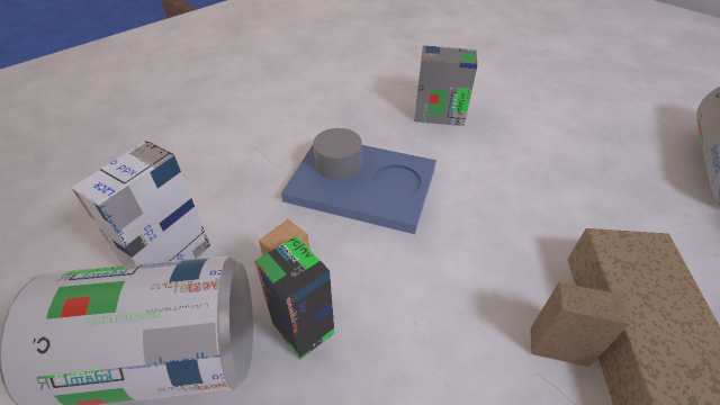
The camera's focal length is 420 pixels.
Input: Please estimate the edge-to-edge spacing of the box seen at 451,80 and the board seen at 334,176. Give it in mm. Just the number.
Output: 66
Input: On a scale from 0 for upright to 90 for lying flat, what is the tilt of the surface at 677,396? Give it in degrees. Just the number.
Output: 90
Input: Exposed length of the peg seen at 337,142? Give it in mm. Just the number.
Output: 25
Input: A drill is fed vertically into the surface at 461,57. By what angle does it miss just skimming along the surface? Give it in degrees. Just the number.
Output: 88
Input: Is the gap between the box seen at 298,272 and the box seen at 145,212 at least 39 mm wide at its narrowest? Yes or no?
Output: Yes
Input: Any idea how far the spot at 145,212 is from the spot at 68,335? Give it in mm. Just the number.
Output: 83
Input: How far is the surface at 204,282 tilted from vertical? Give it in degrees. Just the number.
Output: 86
